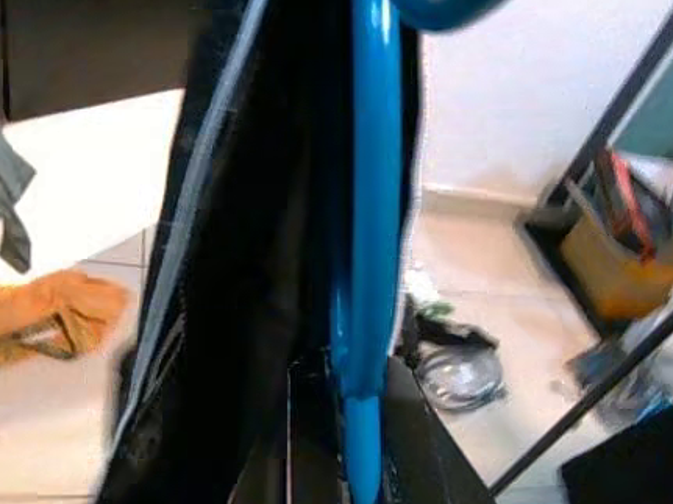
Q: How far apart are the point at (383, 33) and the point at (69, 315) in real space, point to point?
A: Close to 1225 millimetres.
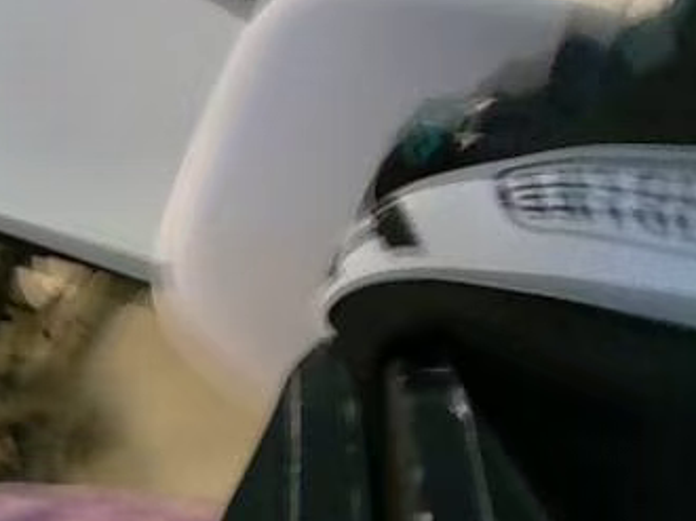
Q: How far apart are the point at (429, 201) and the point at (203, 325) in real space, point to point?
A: Close to 396 millimetres.
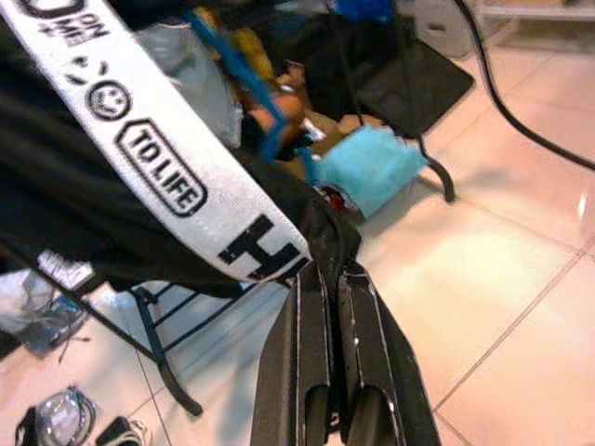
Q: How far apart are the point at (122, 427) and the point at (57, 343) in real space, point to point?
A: Close to 450 millimetres.
